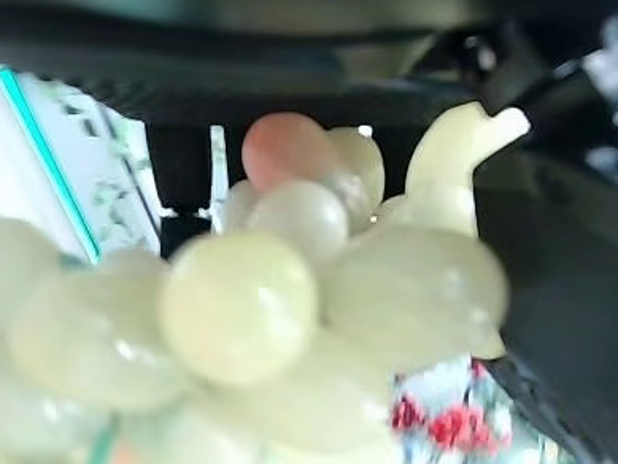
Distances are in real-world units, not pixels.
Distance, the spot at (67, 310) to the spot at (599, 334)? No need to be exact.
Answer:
Somewhere around 8 cm.
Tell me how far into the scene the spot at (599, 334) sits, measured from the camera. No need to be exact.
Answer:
That's 7 cm.
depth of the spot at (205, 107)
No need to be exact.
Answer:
It's 9 cm away.
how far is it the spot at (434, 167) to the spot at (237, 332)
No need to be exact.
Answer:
approx 5 cm
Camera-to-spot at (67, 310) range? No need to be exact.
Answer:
7 cm.
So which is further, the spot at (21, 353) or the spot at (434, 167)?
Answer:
Farther: the spot at (434, 167)
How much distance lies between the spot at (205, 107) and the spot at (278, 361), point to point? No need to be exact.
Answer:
Roughly 5 cm in a straight line.
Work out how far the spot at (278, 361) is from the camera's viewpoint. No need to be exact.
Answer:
Estimated at 7 cm.
